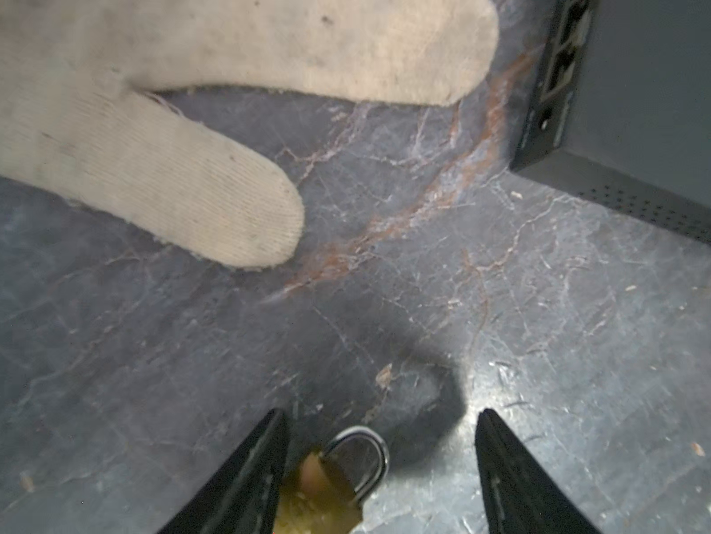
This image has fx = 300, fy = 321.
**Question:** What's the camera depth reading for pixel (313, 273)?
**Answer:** 9.9 centimeters

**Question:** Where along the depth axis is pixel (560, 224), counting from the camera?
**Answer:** 10.2 centimeters

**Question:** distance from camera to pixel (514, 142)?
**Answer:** 9.9 centimeters

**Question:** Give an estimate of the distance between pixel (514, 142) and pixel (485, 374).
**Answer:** 7.7 centimeters

